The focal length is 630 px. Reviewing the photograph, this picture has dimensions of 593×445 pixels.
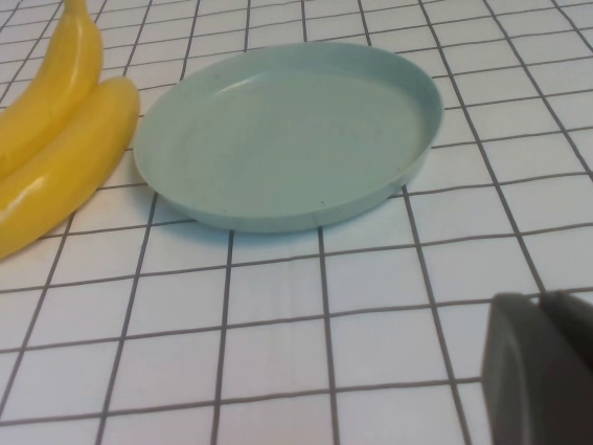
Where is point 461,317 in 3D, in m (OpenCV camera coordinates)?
(0.073, 0.042, 0.282)

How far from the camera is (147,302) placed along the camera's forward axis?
31.3cm

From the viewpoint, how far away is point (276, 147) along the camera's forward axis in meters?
0.395

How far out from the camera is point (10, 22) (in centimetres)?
61.8

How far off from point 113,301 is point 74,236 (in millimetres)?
62

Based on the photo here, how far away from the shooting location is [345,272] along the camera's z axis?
310 mm

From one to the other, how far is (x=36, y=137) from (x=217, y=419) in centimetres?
22.1

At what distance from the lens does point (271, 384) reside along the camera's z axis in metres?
0.267

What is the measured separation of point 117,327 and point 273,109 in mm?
192

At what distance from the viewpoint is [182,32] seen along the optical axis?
1.806 feet

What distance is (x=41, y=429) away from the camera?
0.870ft

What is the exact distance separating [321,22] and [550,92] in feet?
0.672

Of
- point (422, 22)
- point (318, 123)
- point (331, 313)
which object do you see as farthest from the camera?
point (422, 22)

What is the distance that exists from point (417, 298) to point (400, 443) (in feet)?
0.238

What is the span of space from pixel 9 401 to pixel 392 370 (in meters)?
0.166

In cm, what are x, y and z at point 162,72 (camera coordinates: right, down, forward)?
(-10.5, -11.7, 49.8)

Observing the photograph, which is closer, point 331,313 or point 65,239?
point 331,313

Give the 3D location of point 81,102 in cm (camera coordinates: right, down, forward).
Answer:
(-13.9, -7.7, 41.1)

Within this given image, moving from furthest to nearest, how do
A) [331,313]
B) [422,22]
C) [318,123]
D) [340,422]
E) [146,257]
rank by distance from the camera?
[422,22], [318,123], [146,257], [331,313], [340,422]

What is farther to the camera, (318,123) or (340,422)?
(318,123)

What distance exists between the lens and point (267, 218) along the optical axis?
32.4cm

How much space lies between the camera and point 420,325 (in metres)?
0.281

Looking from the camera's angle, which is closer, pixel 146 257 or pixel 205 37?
pixel 146 257
